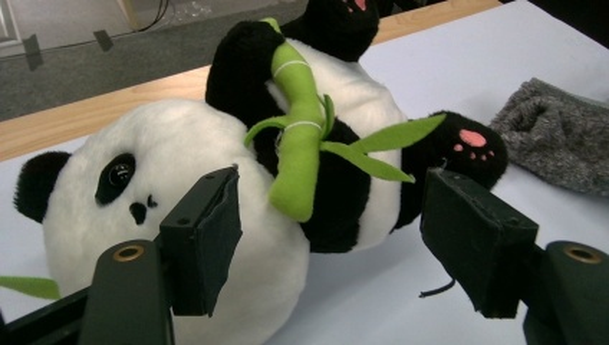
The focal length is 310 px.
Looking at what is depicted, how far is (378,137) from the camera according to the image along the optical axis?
12.5 centimetres

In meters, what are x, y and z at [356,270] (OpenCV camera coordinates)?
(0.038, 0.071, 0.224)

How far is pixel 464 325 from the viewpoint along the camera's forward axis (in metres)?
0.213

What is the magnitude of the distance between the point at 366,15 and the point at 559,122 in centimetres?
20.1

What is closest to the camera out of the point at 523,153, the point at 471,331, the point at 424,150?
the point at 424,150

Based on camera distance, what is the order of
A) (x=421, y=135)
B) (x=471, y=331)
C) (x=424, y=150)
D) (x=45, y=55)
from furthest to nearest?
(x=45, y=55) → (x=471, y=331) → (x=424, y=150) → (x=421, y=135)

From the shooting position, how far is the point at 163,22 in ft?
4.620

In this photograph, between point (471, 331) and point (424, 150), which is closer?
point (424, 150)

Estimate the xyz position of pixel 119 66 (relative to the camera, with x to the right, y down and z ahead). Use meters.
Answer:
(-0.739, -0.423, 1.238)

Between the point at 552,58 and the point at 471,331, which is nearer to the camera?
the point at 471,331

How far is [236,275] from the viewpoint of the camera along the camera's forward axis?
12.4 centimetres

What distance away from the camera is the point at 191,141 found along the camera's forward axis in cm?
13.0

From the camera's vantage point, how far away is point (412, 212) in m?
0.183

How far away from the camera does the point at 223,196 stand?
0.274 ft

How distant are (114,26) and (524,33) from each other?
154.5 centimetres

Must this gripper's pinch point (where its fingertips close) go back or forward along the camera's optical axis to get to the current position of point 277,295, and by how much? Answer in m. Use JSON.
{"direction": "forward", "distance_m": 0.021}

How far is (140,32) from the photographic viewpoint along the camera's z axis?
1.366 metres

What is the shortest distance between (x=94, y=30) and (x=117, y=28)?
9.1cm

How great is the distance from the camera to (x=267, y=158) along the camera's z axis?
148mm

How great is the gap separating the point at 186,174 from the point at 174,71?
4.273 ft

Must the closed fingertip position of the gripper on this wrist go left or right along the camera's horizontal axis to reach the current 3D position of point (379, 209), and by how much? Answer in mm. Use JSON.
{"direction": "right", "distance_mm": 29}

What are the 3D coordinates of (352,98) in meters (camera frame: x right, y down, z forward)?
(0.025, -0.039, 0.164)

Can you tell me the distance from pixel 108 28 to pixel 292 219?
162.8 cm

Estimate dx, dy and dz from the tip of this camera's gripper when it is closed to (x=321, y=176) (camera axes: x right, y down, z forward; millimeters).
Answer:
(-2, -6, 31)

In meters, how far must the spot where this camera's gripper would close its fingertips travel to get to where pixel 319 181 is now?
0.032

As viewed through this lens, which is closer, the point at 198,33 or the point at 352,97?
the point at 352,97

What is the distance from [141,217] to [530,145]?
30.5 cm
